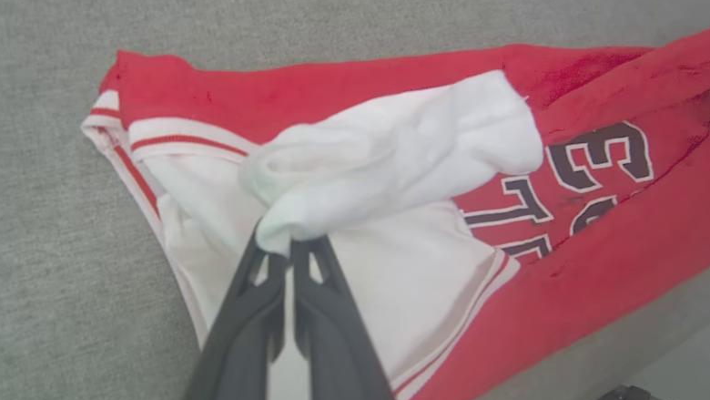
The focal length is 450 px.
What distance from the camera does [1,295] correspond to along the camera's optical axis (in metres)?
0.153

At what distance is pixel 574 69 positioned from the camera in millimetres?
285

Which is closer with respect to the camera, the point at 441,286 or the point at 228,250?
the point at 228,250

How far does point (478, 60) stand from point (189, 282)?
199 mm

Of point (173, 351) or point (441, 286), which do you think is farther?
point (441, 286)

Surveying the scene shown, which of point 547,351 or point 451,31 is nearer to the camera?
point 547,351

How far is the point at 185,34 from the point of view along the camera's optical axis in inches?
8.19

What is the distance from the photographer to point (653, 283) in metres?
0.272

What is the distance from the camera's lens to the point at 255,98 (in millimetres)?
205

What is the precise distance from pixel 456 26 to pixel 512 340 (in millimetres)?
177

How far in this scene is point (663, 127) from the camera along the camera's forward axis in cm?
31.2

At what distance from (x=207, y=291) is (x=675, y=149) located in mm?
312

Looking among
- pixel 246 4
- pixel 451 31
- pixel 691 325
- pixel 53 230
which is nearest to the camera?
pixel 53 230

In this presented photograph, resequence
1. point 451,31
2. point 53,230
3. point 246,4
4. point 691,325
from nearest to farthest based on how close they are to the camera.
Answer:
point 53,230 < point 246,4 < point 451,31 < point 691,325

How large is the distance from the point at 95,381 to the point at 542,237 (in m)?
0.224

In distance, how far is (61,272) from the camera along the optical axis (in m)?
0.162

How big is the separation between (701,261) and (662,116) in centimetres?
9.7

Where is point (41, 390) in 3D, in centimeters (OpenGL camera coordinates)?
(-11.5, -7.0, -15.2)

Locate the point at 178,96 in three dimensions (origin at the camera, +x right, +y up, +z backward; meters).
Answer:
(-0.076, 0.046, -0.188)

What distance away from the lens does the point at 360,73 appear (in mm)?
231

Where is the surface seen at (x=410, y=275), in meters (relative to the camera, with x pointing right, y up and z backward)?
(0.025, -0.034, -0.207)

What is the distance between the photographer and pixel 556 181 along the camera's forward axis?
10.42 inches

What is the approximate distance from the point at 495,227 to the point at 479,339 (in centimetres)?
5.9
